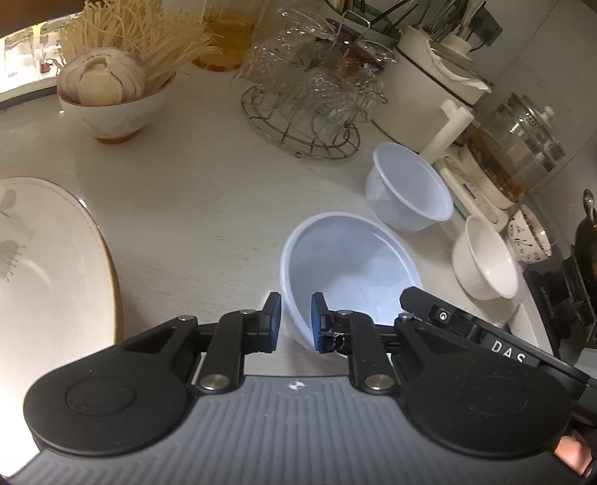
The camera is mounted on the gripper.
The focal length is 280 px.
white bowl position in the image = column 485, row 257
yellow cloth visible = no
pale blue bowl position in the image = column 346, row 261
